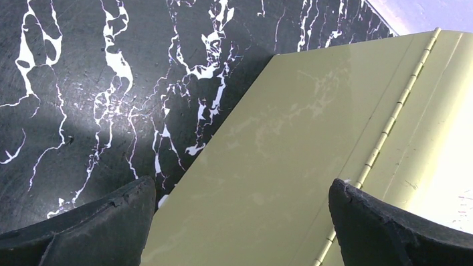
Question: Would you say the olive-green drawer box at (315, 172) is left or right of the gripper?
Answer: right

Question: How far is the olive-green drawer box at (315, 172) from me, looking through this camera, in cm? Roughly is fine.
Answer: 19

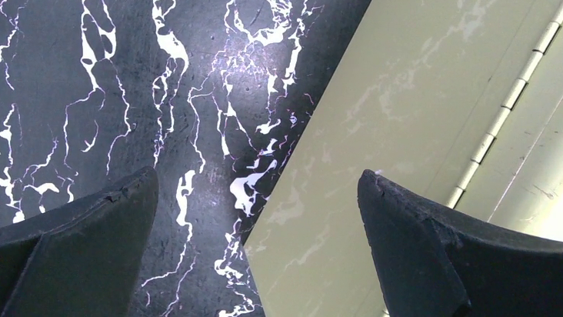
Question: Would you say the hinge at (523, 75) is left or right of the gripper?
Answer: right

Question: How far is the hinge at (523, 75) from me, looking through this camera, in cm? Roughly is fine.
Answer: 13

